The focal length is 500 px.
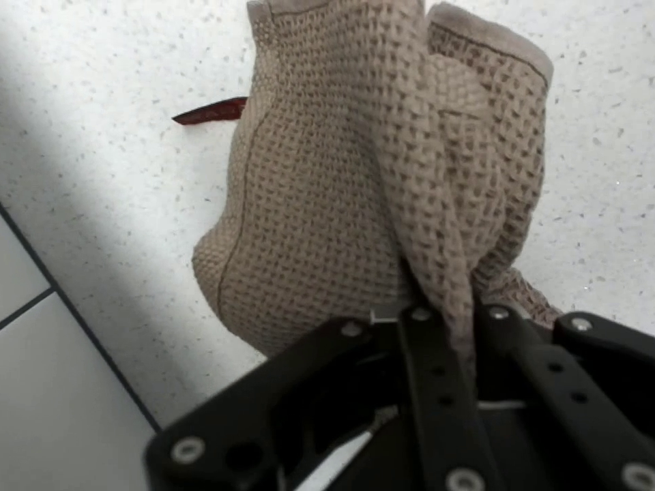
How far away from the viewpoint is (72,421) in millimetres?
304

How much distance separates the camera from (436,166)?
0.127 m

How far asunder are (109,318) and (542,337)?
28.2 cm

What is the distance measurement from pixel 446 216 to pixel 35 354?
27.3 centimetres

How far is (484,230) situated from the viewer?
138mm

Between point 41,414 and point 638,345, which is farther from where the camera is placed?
point 41,414

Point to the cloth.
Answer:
(323, 205)

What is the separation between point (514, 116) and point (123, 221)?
0.743 ft

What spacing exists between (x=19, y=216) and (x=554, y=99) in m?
0.300

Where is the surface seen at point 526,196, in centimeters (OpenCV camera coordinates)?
(5.8, -1.4, 14.3)

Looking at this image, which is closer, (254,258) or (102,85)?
(254,258)

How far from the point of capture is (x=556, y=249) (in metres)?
0.234

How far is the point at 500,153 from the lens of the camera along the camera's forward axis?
140 mm

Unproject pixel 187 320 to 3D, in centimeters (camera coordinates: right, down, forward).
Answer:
(-8.6, 4.6, 30.9)

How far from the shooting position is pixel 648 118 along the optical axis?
202mm

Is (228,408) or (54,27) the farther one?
(54,27)

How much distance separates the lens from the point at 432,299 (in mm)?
127

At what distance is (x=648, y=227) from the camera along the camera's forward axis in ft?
0.722
